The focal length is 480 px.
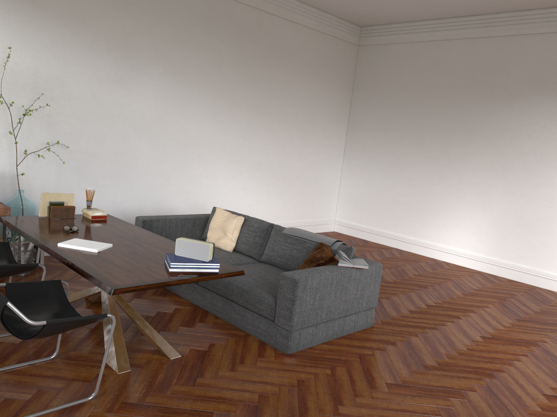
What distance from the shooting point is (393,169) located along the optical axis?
883 cm

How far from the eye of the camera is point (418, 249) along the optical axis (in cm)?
850

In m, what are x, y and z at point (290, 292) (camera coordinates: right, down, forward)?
(0.09, 0.59, 3.88)

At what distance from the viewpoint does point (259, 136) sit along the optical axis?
7954mm

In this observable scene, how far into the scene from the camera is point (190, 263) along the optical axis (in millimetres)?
3326

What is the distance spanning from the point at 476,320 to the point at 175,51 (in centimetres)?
512

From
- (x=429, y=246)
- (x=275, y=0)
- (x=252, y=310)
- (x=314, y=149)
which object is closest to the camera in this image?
(x=252, y=310)

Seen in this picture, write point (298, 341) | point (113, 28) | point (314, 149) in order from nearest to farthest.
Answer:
point (298, 341)
point (113, 28)
point (314, 149)

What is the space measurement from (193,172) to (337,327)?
375 centimetres

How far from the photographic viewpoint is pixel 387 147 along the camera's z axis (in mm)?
8891

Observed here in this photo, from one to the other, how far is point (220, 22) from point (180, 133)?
1.73m

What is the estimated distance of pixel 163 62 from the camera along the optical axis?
651 cm

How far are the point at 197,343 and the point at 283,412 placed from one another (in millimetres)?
1122

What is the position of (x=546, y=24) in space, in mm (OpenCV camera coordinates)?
(3841, -2786, 6901)

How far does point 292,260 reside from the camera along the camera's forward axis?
4.98 metres

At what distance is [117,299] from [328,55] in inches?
253

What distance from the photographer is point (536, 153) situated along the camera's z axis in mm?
7105

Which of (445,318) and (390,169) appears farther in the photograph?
(390,169)

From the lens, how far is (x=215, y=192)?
24.8 feet

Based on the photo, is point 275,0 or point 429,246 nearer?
point 275,0

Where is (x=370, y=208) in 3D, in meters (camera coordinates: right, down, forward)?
(1.75, -0.20, 9.22)

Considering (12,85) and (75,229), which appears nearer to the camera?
(75,229)

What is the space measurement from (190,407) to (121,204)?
4.03 meters
